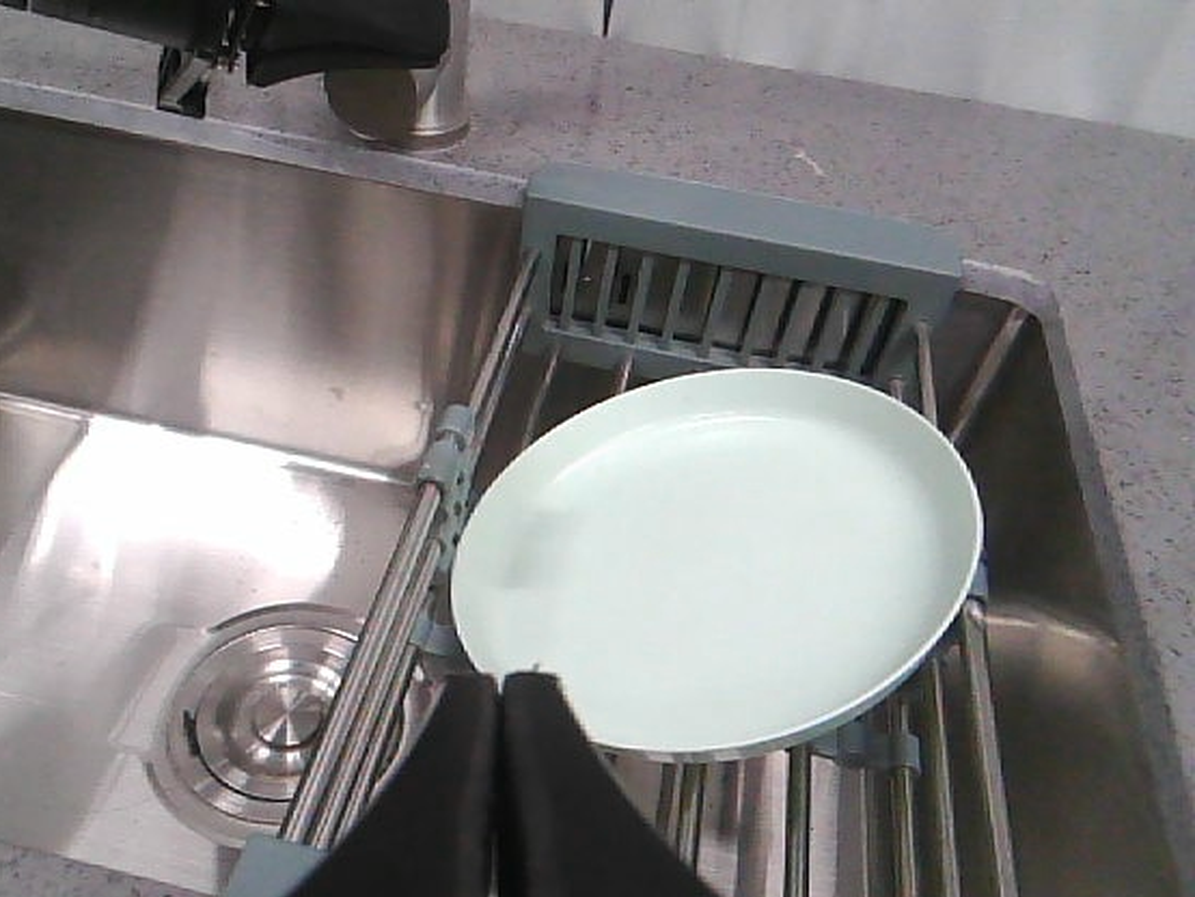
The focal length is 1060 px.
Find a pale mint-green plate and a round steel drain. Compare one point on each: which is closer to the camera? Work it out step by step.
Pale mint-green plate: at (721, 557), depth ≈ 39.5 cm
Round steel drain: at (279, 723), depth ≈ 51.5 cm
Comparison: 39.5 < 51.5
Closer to the camera: pale mint-green plate
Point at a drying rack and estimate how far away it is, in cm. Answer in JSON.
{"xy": [743, 268], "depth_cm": 48.6}
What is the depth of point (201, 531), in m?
0.59
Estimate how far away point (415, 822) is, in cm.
8.4
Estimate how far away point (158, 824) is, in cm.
47.5
